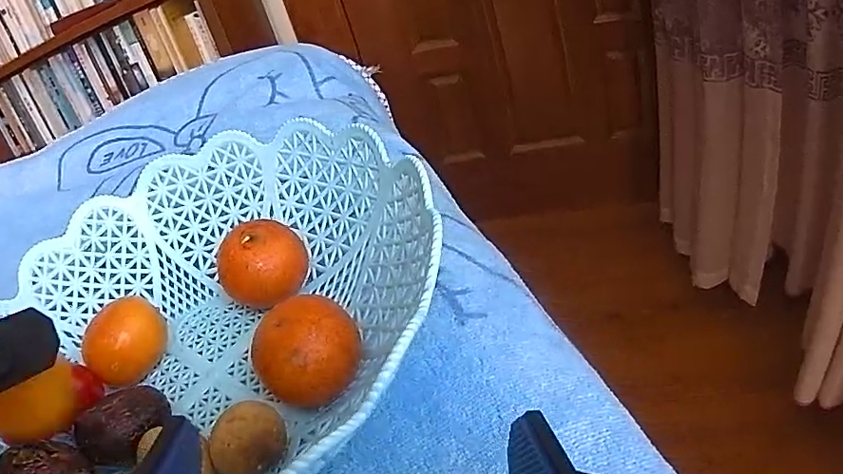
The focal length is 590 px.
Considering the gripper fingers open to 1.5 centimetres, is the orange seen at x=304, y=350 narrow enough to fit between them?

no

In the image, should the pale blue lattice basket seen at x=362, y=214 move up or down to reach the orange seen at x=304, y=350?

down

